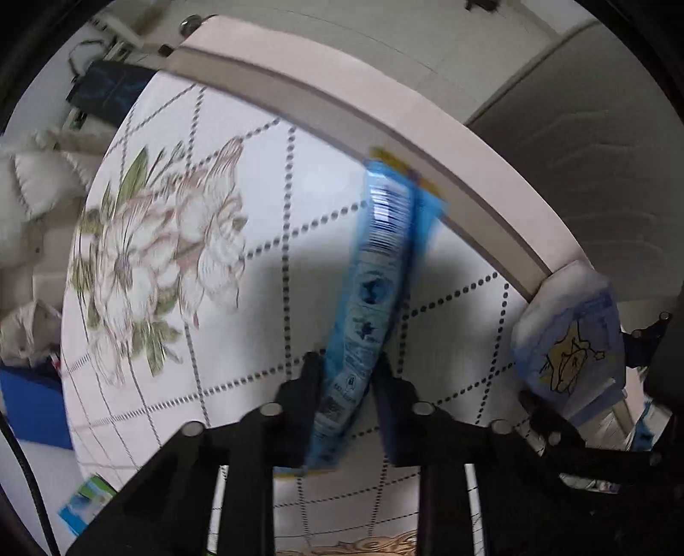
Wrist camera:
> What's the depth of the point at (x=510, y=291) in this frame in mm? Just the number.
121
> does the point at (x=138, y=377) sit further than 60 mm away from the lens
Return a boolean.
true
> How far back from the lens is the point at (x=285, y=171) in mm? Just the number.
111
> What is the distance between the camera and the point at (x=187, y=202) in mm? Just the number.
112
> Let me check the distance from the point at (x=485, y=184) to the point at (x=510, y=291). Give it in mm. Just the number.
58
> what depth is the point at (x=230, y=226) at
Give it in mm. Just the number.
115
> Please verify whether the lens is less than 200 mm from the point at (x=431, y=326). Return a boolean.
true
